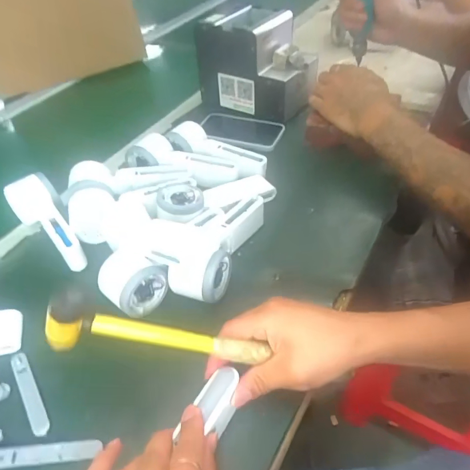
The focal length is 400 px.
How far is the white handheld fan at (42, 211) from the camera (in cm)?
50.5
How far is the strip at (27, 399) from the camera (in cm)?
37.7
